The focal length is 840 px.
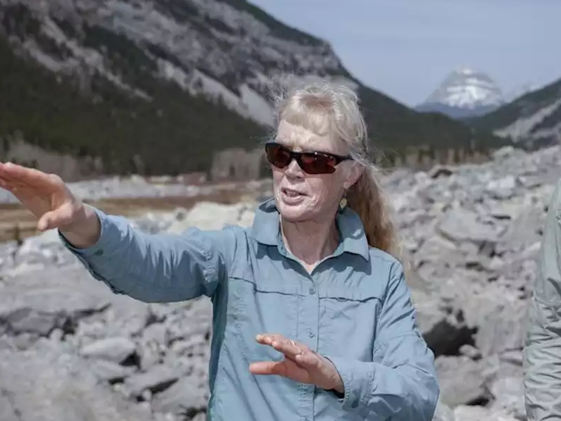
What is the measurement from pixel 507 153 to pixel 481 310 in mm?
24012

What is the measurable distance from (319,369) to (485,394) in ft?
17.8

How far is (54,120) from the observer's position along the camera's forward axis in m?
79.8

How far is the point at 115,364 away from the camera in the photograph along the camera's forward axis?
8499 mm

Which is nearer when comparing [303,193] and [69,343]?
[303,193]

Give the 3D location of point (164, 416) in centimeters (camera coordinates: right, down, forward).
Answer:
(-101, 180, 747)

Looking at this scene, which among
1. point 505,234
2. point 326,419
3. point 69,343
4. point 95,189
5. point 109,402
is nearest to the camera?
point 326,419

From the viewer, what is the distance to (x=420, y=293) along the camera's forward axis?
30.7 ft

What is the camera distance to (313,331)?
2.51 metres

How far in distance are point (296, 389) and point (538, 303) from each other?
90cm

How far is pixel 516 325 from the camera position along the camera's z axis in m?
8.66

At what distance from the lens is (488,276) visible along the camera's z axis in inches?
454

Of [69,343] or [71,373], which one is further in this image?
[69,343]

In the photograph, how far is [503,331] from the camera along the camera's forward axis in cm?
860

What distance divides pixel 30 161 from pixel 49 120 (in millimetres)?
15771

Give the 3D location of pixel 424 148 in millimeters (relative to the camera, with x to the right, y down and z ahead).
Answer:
(11877, -5091, 69359)

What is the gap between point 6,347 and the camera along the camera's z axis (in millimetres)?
9252

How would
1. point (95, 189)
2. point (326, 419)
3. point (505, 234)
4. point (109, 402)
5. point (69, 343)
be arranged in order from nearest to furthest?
point (326, 419) < point (109, 402) < point (69, 343) < point (505, 234) < point (95, 189)

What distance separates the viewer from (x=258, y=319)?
2566 millimetres

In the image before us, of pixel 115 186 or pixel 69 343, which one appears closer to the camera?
pixel 69 343

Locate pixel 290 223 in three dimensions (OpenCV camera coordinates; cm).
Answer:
(3, 4, 266)

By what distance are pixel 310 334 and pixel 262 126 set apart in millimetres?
1031

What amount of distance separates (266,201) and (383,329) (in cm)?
59
